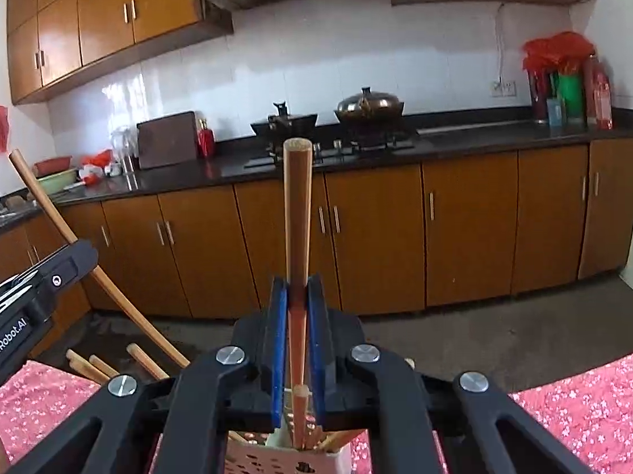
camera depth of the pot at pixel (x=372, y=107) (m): 1.45
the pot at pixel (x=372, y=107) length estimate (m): 0.30
